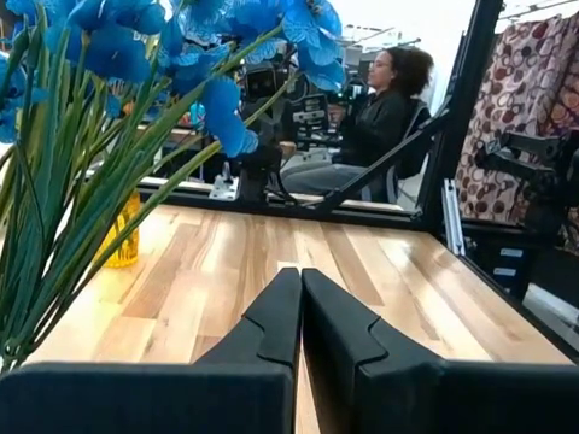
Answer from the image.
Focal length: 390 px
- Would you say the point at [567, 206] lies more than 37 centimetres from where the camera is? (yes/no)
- Yes.
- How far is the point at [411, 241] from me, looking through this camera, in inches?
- 28.6 inches.
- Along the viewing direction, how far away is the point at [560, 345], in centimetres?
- 45.6 centimetres.
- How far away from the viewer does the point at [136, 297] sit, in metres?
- 0.433 metres.
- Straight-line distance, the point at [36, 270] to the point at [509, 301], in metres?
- 0.574 metres.
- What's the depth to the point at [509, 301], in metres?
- 0.548 metres.
